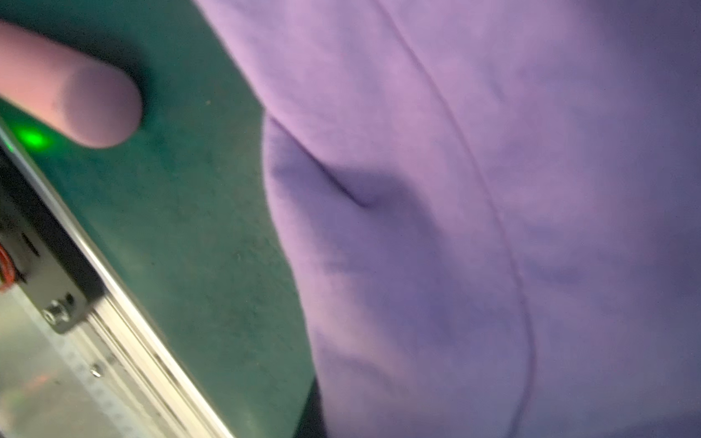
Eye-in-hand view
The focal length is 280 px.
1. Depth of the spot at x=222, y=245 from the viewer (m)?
Roughly 0.108 m.
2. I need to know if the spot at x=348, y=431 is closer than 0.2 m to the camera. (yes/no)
Yes.
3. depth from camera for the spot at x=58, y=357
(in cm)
Roughly 21.2 cm.
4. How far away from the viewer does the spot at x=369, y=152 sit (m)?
Roughly 0.074 m.
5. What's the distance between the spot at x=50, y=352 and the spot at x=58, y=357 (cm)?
Roughly 0.9 cm.
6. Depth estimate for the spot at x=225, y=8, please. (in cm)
Roughly 7.0 cm.
